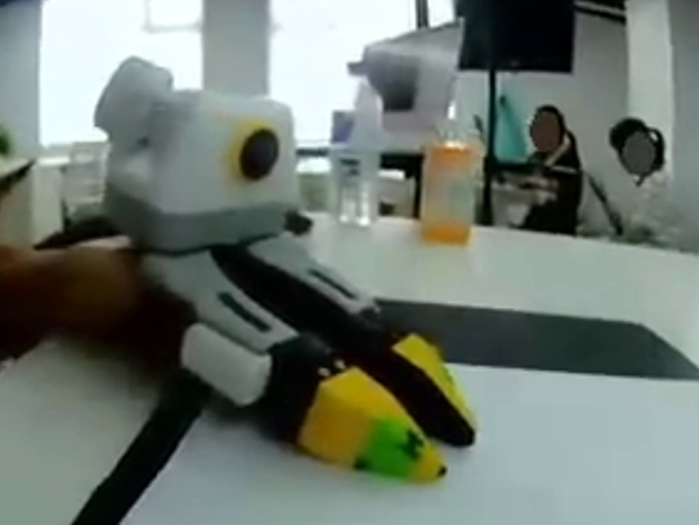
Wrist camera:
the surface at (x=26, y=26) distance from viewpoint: 395.7 centimetres
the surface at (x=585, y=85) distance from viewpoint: 409.3 centimetres
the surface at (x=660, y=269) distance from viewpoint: 66.5 centimetres
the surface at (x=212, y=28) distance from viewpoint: 406.8 centimetres
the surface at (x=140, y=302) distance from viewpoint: 21.7 centimetres
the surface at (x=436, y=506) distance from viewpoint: 15.3 centimetres
